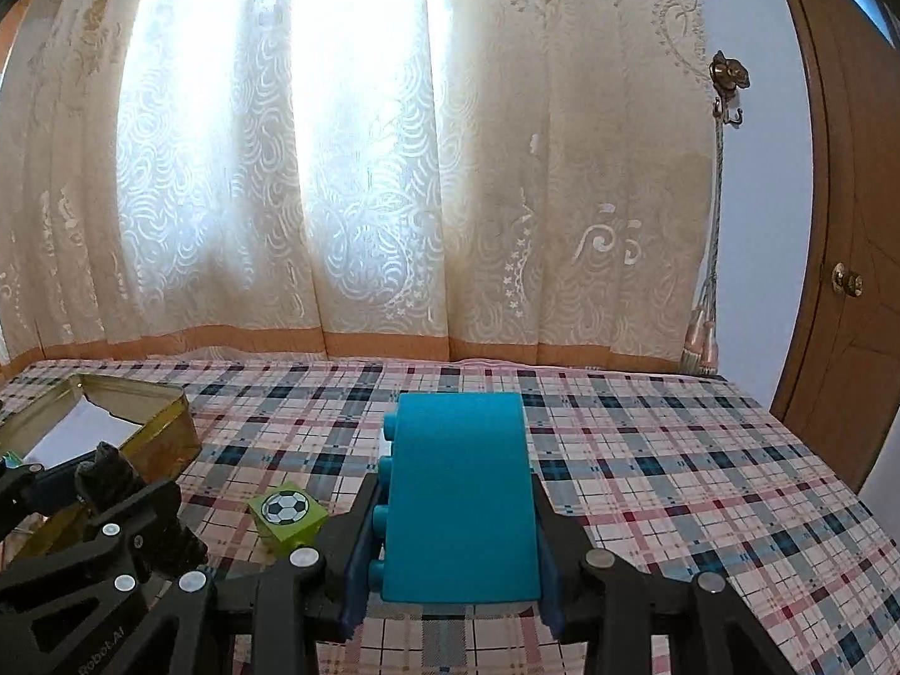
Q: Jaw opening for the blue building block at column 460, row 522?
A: 3.7 cm.
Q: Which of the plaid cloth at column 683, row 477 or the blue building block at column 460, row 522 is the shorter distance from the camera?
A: The blue building block.
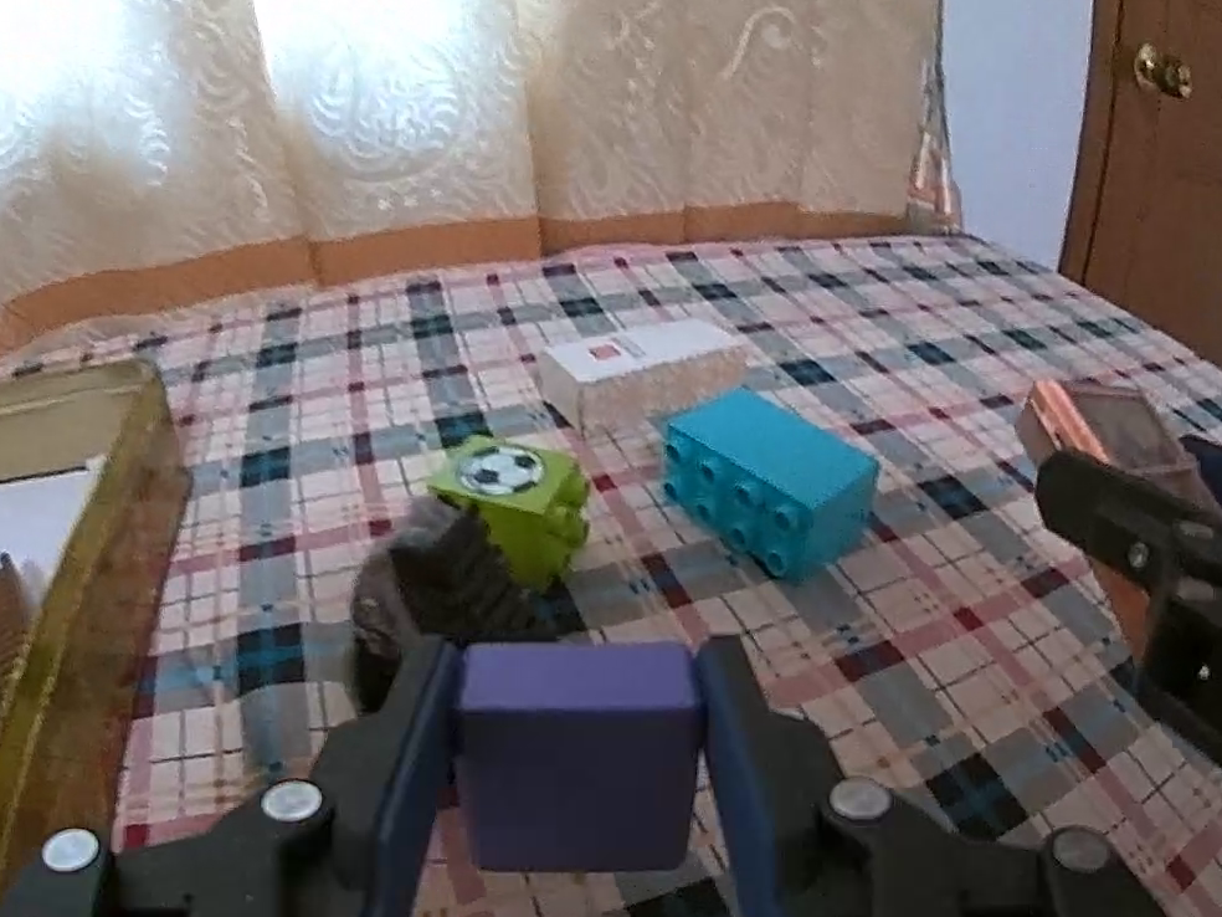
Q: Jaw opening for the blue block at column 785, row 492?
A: 5.0 cm.
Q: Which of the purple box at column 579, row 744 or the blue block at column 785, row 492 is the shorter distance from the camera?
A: The purple box.
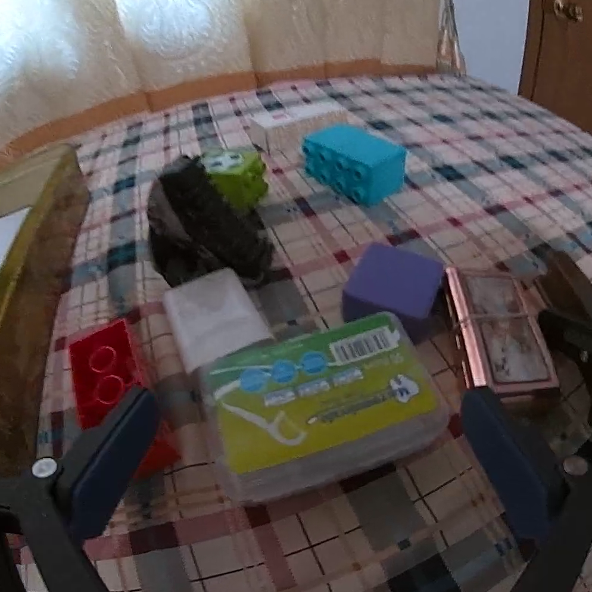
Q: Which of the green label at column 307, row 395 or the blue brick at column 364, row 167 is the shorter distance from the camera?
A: The green label.
